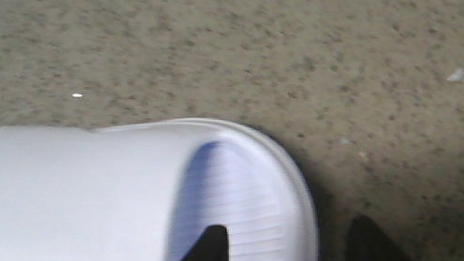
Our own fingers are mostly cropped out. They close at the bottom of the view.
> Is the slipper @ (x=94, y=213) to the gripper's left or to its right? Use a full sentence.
The slipper @ (x=94, y=213) is positioned to the gripper's left.
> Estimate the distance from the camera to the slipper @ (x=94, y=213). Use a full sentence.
The slipper @ (x=94, y=213) sits 16.1 centimeters from the camera.
